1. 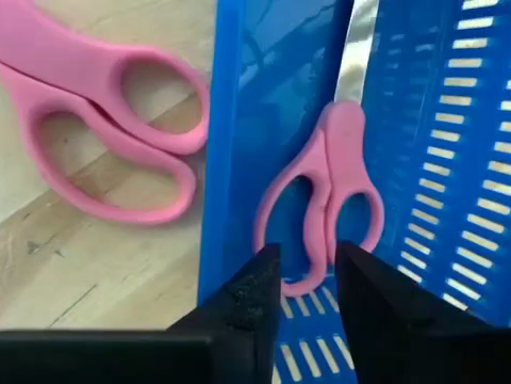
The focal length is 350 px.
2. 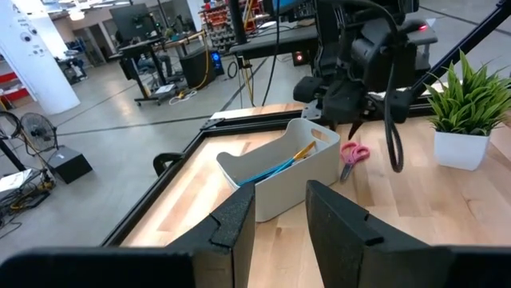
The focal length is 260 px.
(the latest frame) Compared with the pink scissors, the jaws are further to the left in the image.
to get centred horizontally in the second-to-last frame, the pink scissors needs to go right.
